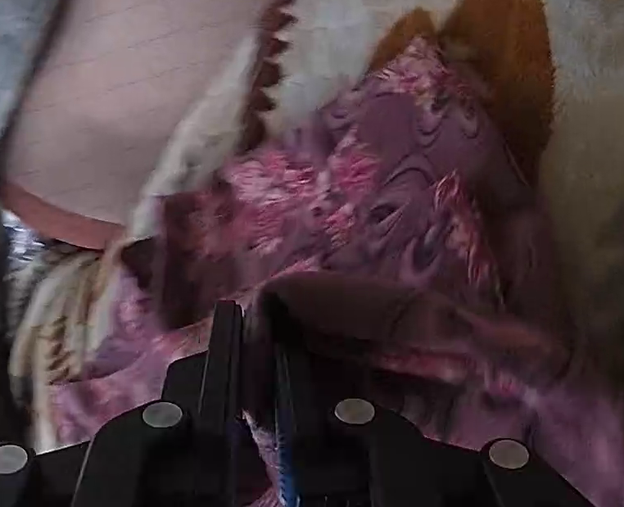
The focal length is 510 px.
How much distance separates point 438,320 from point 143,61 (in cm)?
33.4

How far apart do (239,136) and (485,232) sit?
19.6 cm

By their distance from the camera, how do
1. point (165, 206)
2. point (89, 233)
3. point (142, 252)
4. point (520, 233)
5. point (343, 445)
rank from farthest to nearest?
point (89, 233)
point (142, 252)
point (165, 206)
point (520, 233)
point (343, 445)

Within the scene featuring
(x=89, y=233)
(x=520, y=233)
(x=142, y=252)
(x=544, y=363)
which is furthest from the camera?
(x=89, y=233)

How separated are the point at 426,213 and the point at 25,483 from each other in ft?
0.416

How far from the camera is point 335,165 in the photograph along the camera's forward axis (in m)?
0.194

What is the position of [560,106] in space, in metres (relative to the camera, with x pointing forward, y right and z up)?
(0.137, 0.078, 0.042)

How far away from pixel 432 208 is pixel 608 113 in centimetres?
6.1

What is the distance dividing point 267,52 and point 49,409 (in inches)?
17.44

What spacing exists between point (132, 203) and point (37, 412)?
0.300 m

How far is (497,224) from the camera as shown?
13.8 cm

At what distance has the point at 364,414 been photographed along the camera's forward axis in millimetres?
81

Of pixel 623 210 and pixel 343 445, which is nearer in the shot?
pixel 343 445

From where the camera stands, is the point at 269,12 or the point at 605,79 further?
the point at 269,12

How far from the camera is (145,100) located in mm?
386

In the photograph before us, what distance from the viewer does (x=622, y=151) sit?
0.120 meters

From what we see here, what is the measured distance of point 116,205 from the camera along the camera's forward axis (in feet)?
1.565

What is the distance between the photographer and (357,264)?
0.167 metres

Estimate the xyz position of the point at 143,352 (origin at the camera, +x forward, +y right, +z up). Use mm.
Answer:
(306, -105, -66)

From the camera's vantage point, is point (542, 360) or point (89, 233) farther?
point (89, 233)

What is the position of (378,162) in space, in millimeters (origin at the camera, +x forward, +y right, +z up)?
(177, 24, 32)

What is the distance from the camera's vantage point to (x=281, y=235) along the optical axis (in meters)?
0.215

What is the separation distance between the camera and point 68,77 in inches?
14.01
